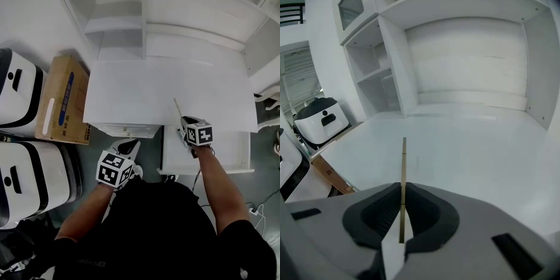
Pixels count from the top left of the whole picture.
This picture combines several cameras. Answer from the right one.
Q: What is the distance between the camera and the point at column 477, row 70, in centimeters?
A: About 39.3 cm
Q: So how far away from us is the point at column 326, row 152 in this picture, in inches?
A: About 11.0 in
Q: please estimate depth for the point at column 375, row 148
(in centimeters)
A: About 26.9 cm
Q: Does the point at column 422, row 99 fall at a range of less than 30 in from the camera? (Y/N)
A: Y
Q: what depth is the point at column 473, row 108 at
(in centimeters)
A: About 43.1 cm
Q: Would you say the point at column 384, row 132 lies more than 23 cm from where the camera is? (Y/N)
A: Y
